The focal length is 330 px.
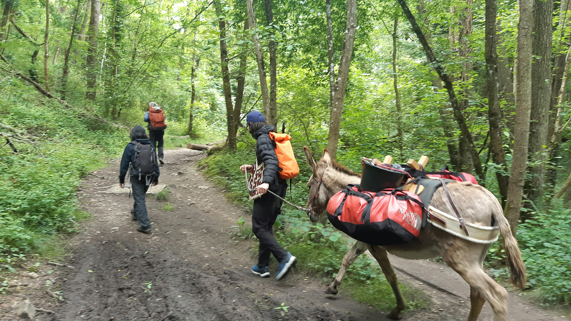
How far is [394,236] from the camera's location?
3.03m

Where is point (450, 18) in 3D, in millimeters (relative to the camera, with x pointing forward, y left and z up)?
(8453, -4241, 3645)

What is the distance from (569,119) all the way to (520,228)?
3467 mm

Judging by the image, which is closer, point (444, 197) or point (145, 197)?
point (444, 197)

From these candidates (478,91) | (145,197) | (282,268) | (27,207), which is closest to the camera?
(282,268)

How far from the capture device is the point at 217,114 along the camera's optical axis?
2033 cm

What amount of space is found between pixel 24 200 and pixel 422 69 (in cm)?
958

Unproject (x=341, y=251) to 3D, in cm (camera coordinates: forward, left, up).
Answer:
(529, -90, -147)

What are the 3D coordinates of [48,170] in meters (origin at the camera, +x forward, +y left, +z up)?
(7.30, 5.27, -0.22)

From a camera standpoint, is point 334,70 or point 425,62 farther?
point 425,62

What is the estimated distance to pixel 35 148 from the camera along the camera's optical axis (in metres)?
8.05

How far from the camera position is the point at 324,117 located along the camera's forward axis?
1041cm

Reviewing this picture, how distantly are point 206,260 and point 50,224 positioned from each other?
2847mm

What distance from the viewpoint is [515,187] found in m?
4.88

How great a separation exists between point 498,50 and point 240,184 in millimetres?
8267

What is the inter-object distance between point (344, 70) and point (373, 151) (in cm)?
483

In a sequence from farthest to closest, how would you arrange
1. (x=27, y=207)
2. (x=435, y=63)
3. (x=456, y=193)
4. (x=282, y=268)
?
(x=435, y=63) > (x=27, y=207) > (x=282, y=268) > (x=456, y=193)

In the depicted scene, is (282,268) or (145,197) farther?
(145,197)

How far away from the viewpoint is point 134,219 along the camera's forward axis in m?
6.95

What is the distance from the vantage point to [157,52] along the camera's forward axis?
50.1 feet

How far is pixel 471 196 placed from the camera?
3156 mm

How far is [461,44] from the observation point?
949 cm

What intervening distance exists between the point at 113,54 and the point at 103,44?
59cm
